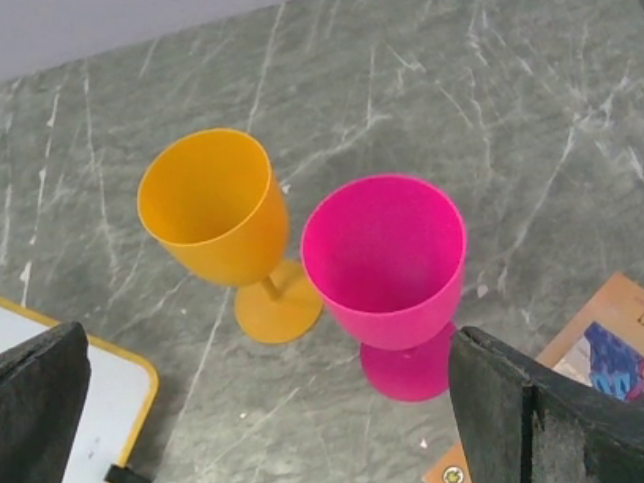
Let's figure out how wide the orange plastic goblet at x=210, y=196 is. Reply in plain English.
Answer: Looks like 7.1 cm.
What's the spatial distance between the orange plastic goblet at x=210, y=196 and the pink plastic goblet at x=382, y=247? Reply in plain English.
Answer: Looks like 12.3 cm.
